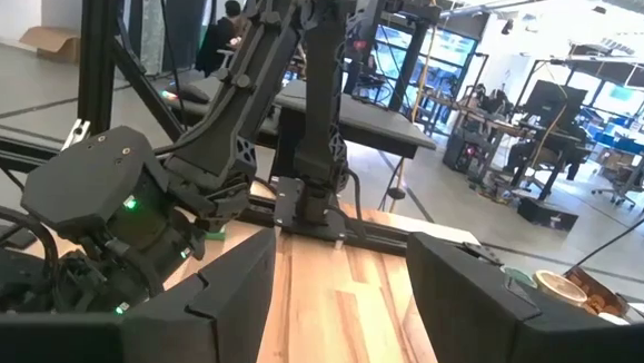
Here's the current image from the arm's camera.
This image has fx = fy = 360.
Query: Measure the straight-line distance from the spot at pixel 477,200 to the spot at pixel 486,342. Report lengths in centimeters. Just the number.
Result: 444.6
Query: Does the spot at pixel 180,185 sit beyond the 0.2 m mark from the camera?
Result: yes
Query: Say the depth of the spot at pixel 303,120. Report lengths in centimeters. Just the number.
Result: 97.7
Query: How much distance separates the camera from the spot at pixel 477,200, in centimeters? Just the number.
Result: 415.0
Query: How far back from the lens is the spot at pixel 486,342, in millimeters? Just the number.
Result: 67
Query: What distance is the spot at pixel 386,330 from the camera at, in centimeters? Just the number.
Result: 45.6
